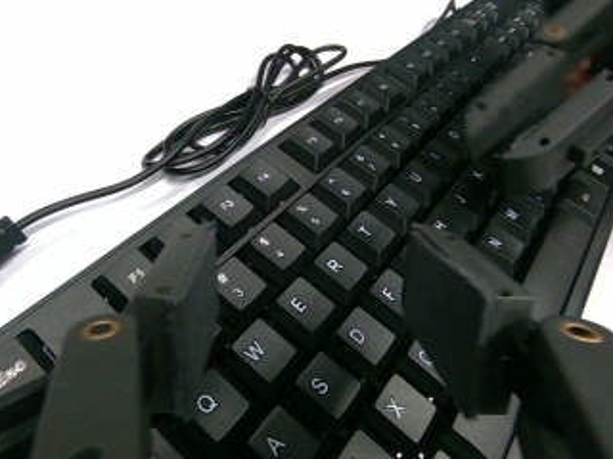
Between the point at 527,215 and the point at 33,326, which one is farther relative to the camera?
the point at 527,215

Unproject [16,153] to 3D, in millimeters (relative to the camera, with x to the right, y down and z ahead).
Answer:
(-115, -30, 155)

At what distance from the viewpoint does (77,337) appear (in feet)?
0.20

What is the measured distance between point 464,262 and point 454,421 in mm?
58

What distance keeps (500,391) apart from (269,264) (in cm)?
7.3

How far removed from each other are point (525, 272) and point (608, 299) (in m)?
0.05

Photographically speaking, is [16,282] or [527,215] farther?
[527,215]

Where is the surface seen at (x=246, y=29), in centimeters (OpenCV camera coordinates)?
(-3.6, -11.9, 24.4)

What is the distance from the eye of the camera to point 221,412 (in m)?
0.10

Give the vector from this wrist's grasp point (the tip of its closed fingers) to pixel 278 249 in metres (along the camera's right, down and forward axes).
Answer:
(-0.011, 0.000, 0.016)

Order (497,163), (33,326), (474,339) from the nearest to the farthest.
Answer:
(474,339) < (33,326) < (497,163)

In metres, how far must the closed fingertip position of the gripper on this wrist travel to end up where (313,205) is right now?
0.03

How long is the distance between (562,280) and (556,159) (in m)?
0.05

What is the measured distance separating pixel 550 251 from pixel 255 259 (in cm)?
11.0

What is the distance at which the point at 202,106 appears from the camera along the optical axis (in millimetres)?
194

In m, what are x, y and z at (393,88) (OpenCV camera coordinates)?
(0.040, -0.065, 0.196)

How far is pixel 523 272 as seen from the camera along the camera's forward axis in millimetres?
154

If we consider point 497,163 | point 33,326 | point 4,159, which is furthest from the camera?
point 497,163

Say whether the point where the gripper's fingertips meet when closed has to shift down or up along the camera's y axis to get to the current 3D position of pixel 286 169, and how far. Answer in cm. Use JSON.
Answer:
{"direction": "up", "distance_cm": 2.9}

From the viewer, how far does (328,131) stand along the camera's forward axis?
17.0 centimetres

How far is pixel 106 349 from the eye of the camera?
0.194ft

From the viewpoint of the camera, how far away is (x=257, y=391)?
0.11 m

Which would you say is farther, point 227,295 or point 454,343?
point 227,295

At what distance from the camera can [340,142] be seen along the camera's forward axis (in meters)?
0.17

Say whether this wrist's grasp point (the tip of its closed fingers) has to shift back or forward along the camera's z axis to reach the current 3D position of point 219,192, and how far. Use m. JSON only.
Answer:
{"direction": "forward", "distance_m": 0.024}

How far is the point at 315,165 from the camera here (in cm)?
15.8
